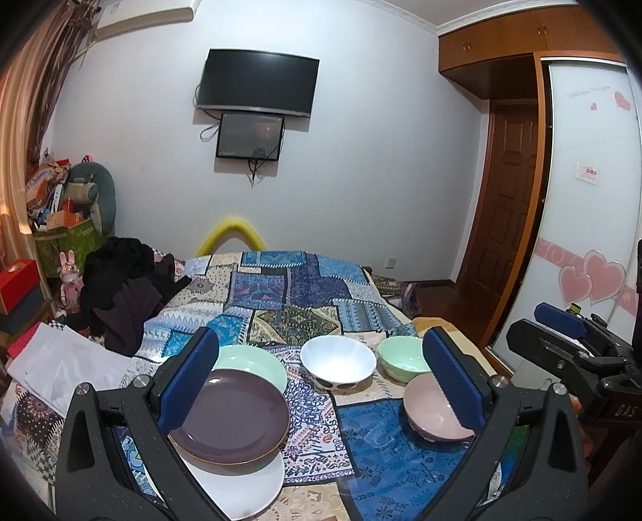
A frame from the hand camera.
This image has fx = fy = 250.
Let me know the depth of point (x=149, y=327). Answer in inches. Around 20.8 inches
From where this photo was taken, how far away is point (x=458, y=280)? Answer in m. Around 2.236 metres
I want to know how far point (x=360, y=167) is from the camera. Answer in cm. Around 164.5 centimetres
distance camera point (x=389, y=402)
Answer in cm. Around 35.9 centimetres
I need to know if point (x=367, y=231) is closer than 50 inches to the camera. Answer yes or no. No
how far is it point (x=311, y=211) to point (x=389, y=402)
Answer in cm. Around 144.1 centimetres
